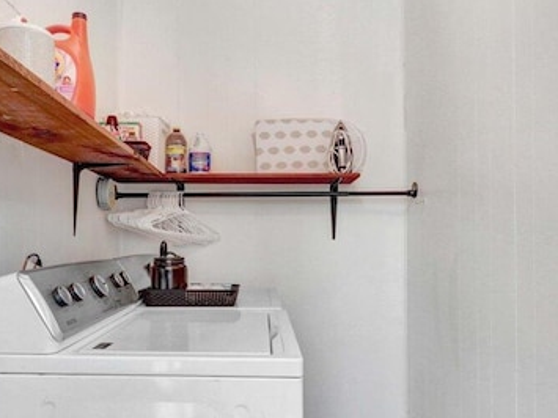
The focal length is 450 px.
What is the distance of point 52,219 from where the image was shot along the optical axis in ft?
5.32

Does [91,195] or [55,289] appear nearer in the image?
[55,289]

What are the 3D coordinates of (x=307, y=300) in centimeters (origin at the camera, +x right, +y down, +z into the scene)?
(15, 51, 243)

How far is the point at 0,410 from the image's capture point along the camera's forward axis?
0.87m

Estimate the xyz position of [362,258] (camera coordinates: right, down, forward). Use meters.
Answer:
(0.44, 0.28, 2.46)

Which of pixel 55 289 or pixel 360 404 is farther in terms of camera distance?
pixel 360 404

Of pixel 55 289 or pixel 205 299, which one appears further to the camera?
pixel 205 299

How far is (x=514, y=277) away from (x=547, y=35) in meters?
0.68

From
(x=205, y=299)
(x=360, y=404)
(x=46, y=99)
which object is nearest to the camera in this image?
(x=46, y=99)

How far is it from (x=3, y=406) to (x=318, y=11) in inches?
95.2

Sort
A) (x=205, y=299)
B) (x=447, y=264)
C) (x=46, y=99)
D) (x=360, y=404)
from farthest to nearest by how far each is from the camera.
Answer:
(x=360, y=404)
(x=447, y=264)
(x=205, y=299)
(x=46, y=99)

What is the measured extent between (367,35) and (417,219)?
41.8 inches

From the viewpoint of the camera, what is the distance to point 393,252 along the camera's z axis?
248cm

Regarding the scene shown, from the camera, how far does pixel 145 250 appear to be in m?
2.44

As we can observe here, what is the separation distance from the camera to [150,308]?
5.09 ft

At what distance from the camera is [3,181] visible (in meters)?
1.30

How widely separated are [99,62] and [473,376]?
216 cm

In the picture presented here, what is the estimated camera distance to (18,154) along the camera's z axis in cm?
139

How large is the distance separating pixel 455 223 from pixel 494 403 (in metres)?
0.69

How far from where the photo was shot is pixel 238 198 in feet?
8.11

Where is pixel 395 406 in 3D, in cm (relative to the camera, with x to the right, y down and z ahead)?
(62, 107, 237)

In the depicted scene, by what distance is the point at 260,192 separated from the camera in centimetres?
243

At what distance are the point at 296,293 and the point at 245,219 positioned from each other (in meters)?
0.49
